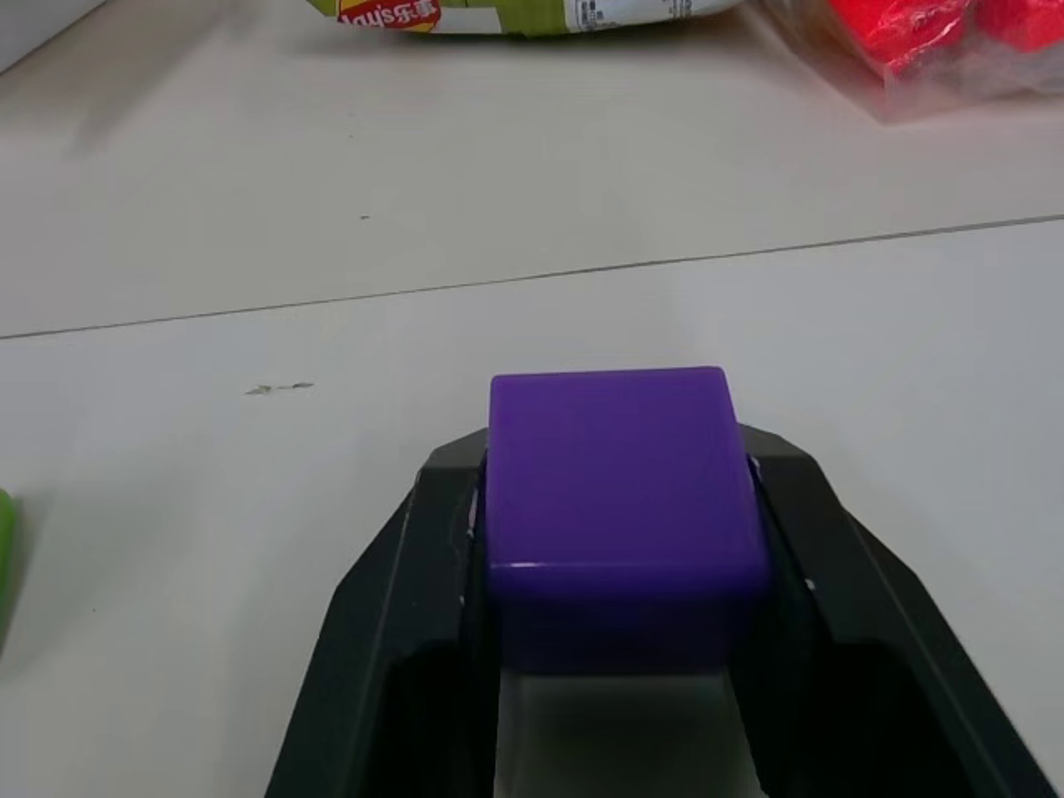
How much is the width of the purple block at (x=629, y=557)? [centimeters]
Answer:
2.8
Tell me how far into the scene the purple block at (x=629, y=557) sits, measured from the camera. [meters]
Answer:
0.064
